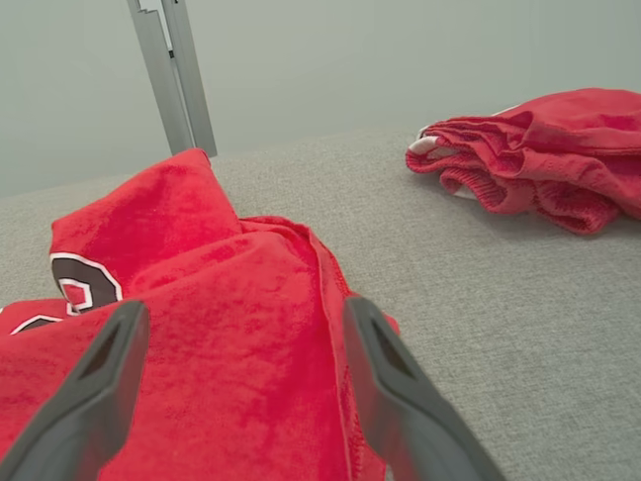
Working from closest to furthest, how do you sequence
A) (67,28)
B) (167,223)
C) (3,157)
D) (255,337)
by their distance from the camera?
(255,337) → (167,223) → (67,28) → (3,157)

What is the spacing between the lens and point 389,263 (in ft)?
0.922

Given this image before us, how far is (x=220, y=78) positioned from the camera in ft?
2.384

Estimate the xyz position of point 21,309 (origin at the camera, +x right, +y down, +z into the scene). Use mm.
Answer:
(-164, 37, 242)

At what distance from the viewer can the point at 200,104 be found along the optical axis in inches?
29.03

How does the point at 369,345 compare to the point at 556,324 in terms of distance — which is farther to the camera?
the point at 556,324

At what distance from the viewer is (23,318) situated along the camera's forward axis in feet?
0.767

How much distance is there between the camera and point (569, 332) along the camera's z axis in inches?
9.28

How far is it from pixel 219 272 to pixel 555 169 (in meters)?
0.171

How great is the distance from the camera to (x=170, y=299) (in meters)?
0.192

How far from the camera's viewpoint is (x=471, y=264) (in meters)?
0.276

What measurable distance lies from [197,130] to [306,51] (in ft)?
0.647

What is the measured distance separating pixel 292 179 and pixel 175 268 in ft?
0.537

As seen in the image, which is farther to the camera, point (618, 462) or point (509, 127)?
point (509, 127)

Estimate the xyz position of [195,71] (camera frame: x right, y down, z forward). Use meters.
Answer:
(-0.184, -0.248, 0.713)

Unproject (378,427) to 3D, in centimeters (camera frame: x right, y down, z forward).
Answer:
(1.0, 3.3, 8.6)

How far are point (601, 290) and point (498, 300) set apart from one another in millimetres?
48

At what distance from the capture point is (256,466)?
0.164 m

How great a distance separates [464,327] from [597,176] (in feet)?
0.342

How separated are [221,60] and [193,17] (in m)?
0.069

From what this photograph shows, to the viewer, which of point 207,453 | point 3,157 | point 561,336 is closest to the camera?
point 207,453

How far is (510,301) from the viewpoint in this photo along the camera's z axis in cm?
25.3

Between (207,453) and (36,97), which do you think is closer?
(207,453)
